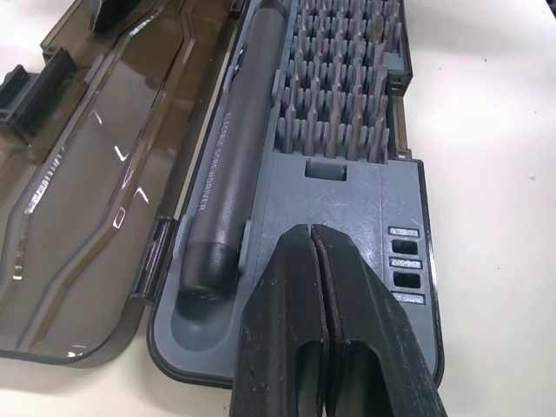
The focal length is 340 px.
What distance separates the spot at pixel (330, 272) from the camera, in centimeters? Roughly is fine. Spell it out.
seven centimetres
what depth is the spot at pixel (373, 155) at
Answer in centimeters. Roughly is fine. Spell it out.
thirteen centimetres
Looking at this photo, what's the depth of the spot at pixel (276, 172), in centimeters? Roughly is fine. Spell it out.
twelve centimetres
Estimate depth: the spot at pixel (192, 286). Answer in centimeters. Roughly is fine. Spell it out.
nine centimetres
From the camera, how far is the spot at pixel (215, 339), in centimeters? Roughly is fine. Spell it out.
nine centimetres
